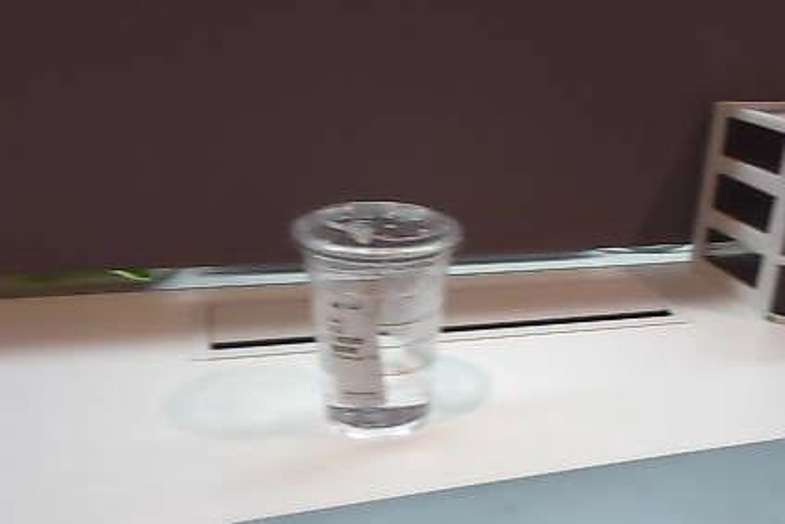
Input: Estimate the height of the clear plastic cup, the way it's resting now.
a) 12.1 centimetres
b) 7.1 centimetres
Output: a
